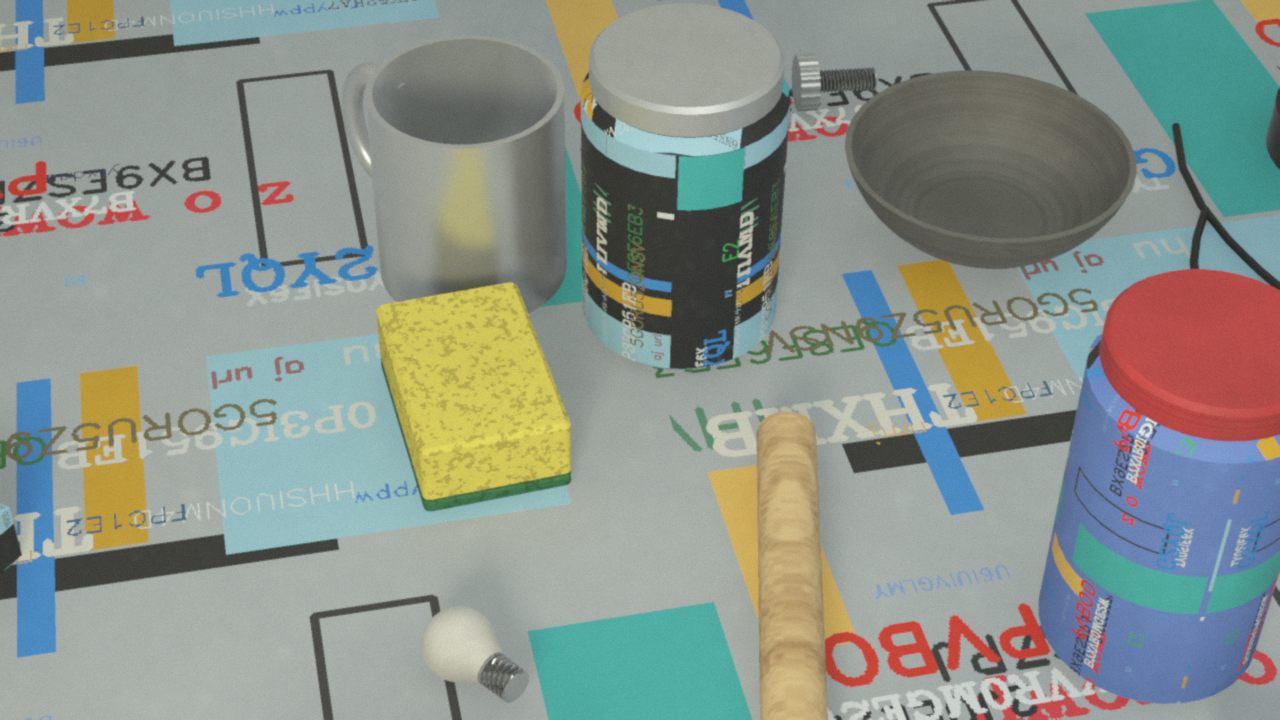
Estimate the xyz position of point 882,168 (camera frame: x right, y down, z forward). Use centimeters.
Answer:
(11.7, -9.2, 103.4)

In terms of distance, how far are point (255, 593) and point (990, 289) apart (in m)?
0.369

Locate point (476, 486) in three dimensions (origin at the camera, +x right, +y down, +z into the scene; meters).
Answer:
(-0.067, 0.052, 0.878)

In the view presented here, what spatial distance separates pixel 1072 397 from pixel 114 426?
415 mm

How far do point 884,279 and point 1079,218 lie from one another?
100 millimetres

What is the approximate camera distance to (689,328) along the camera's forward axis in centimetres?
92.5

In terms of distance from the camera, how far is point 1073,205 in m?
1.024

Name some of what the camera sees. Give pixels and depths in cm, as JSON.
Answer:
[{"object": "bolt", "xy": [824, 81], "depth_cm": 108.9}, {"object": "bulb", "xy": [470, 653], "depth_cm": 79.6}]

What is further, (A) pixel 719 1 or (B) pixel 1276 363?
(A) pixel 719 1

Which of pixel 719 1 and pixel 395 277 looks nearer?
pixel 395 277

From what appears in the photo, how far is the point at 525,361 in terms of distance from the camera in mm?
899

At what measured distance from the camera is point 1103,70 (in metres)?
1.129

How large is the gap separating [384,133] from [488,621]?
229mm

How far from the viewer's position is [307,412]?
36.44 inches

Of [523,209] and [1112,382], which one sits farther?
[523,209]

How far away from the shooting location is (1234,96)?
111.3cm

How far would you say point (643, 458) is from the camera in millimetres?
907

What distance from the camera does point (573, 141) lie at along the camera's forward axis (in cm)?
107.6
